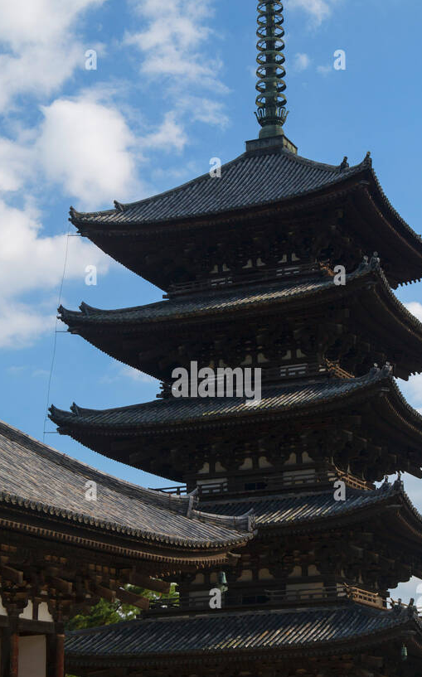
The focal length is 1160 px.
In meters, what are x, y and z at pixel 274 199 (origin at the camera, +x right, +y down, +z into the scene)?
(2.21, -4.80, 40.69)

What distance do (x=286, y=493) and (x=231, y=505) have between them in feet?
6.19

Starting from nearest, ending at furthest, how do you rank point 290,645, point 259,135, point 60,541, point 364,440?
point 60,541 < point 290,645 < point 364,440 < point 259,135

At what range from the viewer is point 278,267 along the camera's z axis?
4213 centimetres

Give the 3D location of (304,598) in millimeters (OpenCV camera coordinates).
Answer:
(3017, 8365, 36947)

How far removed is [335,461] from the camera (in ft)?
130

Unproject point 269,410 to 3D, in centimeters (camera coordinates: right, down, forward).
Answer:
(187, 232, 3745)

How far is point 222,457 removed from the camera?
1587 inches

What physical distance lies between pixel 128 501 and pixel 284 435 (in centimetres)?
1255

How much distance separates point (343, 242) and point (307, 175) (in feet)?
9.73

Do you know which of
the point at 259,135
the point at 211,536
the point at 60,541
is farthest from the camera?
the point at 259,135

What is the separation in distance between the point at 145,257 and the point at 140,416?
6654 mm

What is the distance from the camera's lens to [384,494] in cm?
3433

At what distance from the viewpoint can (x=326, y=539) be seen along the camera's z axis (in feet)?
120

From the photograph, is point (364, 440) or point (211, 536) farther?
point (364, 440)

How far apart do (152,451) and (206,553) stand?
15644 millimetres

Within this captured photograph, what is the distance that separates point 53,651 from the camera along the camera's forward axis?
23.7 metres

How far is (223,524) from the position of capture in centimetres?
2896

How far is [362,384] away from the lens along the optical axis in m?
36.2

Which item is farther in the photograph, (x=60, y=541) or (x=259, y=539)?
(x=259, y=539)

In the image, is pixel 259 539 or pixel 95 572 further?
pixel 259 539

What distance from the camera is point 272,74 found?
48998mm

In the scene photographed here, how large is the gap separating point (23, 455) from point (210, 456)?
15512 millimetres
